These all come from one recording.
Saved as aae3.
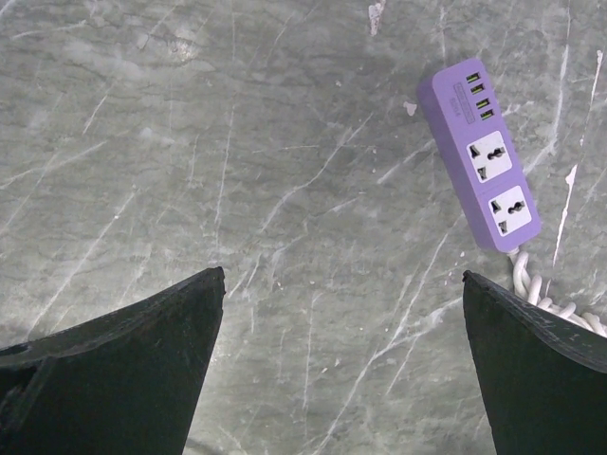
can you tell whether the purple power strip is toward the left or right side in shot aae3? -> Right
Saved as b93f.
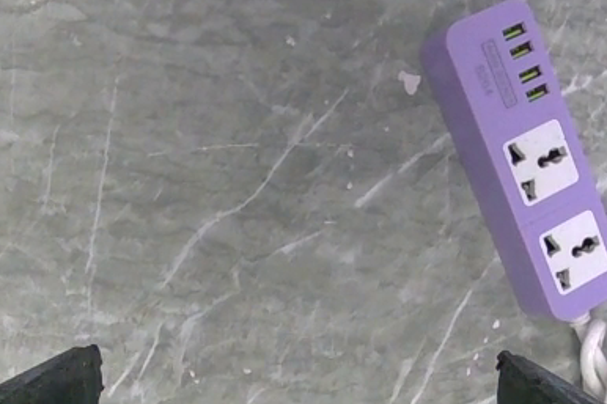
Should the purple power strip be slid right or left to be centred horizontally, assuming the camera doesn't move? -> Left
